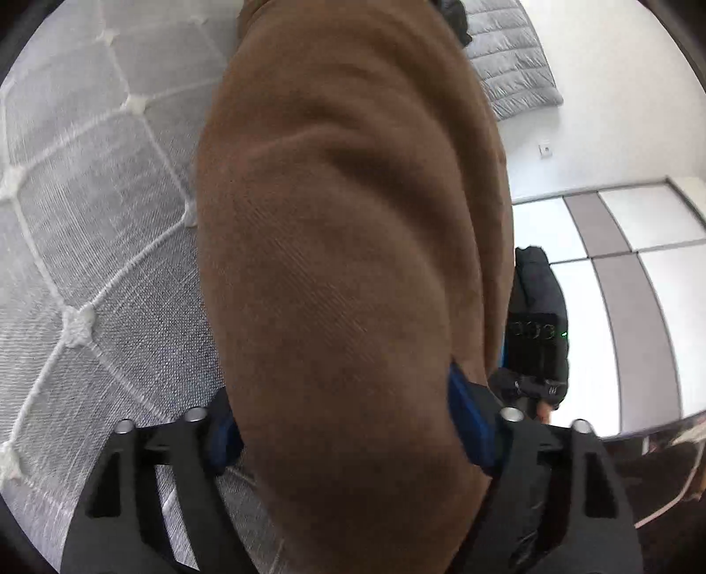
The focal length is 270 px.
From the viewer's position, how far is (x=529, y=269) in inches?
19.57

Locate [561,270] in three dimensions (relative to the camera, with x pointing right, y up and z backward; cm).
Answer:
(104.7, 9.1, -105.0)

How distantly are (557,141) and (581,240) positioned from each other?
69.5 cm

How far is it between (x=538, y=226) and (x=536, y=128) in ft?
2.142

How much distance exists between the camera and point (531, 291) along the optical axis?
0.476 m

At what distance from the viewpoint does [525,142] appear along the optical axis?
1.297 metres

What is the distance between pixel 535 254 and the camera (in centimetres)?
50.4

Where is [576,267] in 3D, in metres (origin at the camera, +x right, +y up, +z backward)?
(1.119, 0.106, -0.998)

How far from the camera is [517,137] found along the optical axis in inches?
51.23

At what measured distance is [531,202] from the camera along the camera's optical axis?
5.212ft

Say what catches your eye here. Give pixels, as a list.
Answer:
- grey padded jacket (507, 58)
- grey quilted mattress (97, 230)
- brown garment (344, 230)

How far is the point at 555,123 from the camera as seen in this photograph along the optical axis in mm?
1099

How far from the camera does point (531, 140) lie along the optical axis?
49.85 inches

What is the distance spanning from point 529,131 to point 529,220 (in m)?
0.605
